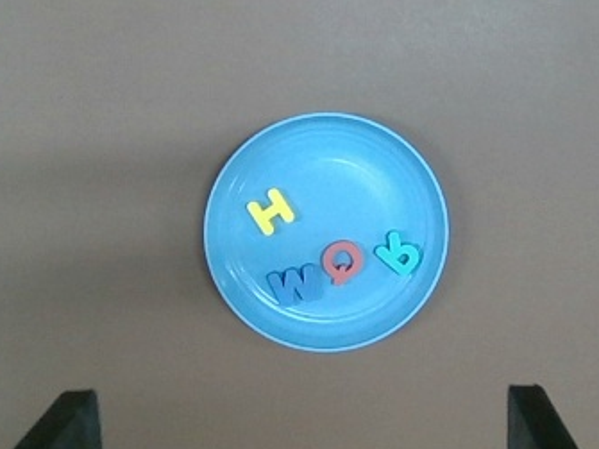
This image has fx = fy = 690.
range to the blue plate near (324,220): 0.576 m.
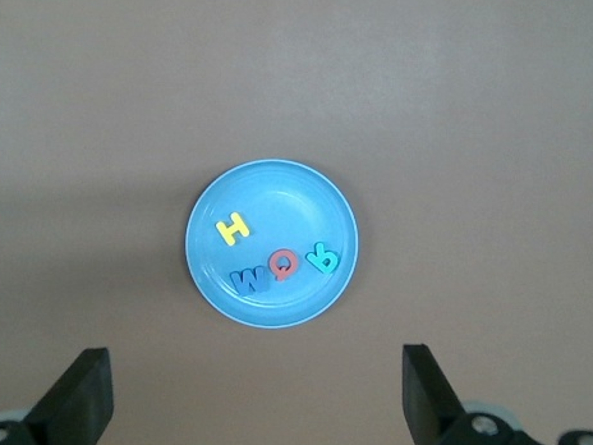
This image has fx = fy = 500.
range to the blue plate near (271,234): 0.583 m.
